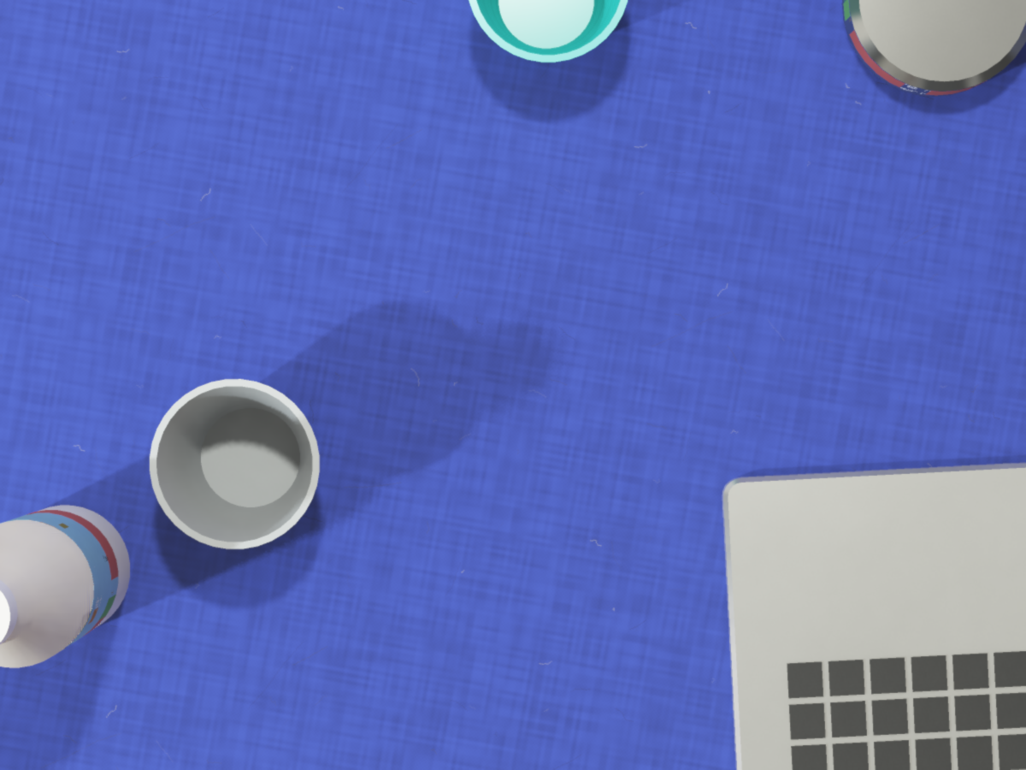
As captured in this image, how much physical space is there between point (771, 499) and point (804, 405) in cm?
4.7

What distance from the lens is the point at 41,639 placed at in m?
1.159

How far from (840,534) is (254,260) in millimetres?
298

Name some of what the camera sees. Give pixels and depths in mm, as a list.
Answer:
- cup (234, 464): 1314 mm

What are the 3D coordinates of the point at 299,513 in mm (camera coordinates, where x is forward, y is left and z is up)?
(1239, 93, -56)

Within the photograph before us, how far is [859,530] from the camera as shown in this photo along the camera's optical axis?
1.307 meters

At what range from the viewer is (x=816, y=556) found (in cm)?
130.7

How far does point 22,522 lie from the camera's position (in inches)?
46.78

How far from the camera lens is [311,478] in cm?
123.9

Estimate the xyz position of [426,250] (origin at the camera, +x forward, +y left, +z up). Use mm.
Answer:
(1317, 40, 62)

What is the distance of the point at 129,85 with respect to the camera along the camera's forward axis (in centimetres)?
131.6

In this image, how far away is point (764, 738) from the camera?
4.290 ft

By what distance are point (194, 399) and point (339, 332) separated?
0.100 meters

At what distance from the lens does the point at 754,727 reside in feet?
4.290

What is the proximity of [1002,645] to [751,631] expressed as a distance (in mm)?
116
